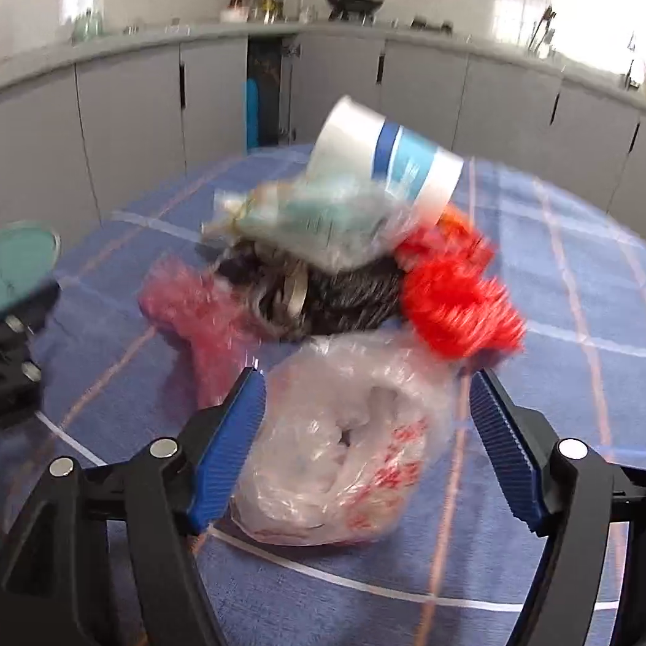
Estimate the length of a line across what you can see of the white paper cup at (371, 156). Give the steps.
Physical span ≈ 8.5 cm
Edge pixels: (320, 133), (452, 194)
Span in the image = √((452 - 320)² + (194 - 133)²) = 145 px
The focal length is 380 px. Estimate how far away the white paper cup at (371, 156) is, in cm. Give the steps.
Depth = focal length × physical span / span in the image = 380 × 8.5 / 145 = 22.3 cm
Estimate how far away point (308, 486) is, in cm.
10.6
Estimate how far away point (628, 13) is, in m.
1.364
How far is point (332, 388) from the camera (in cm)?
12.7
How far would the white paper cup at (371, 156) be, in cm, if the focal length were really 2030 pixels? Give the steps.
Depth = focal length × physical span / span in the image = 2030 × 8.5 / 145 = 119.0 cm
